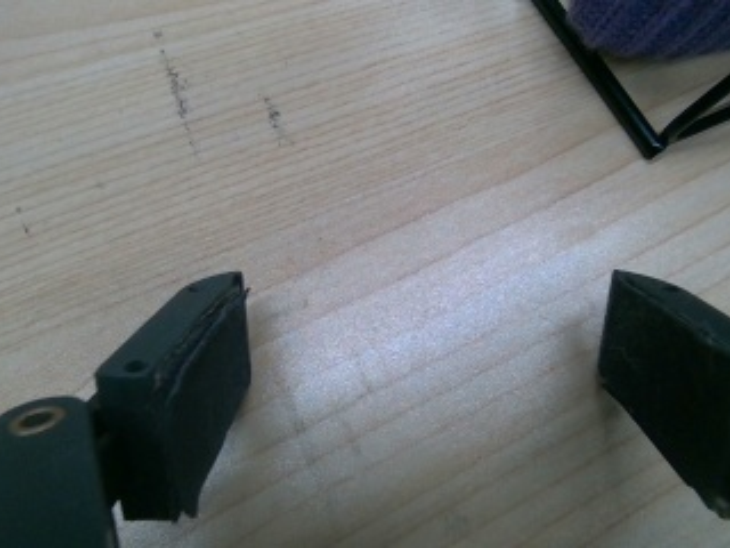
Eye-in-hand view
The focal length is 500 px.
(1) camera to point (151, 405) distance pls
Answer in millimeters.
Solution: about 62 mm
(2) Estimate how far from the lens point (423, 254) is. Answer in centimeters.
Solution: about 11.4 cm
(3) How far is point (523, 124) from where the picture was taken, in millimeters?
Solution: about 125 mm
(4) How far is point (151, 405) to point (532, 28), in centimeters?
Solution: about 13.3 cm
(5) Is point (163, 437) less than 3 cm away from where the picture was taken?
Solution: no
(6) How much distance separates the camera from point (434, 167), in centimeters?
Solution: about 12.1 cm
